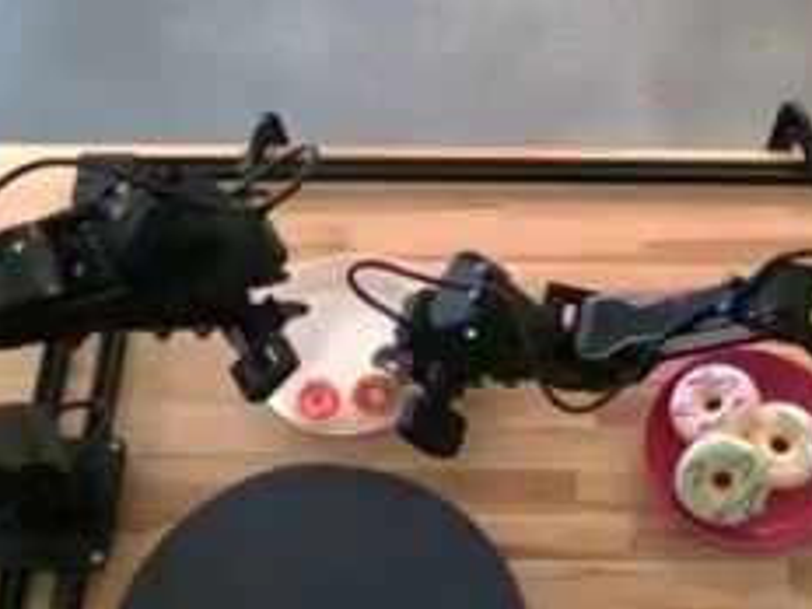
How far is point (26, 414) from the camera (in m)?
0.927
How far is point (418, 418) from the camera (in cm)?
98.9
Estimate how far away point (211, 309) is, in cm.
85.3
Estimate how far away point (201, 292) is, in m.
0.828
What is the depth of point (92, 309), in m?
0.748
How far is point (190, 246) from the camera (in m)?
0.758
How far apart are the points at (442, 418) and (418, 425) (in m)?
0.027
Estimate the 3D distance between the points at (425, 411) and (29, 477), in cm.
32.9
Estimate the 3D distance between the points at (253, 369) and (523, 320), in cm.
21.8
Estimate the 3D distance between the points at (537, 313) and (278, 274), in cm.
22.8
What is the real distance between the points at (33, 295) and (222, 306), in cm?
16.4
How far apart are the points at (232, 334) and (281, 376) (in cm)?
6.5
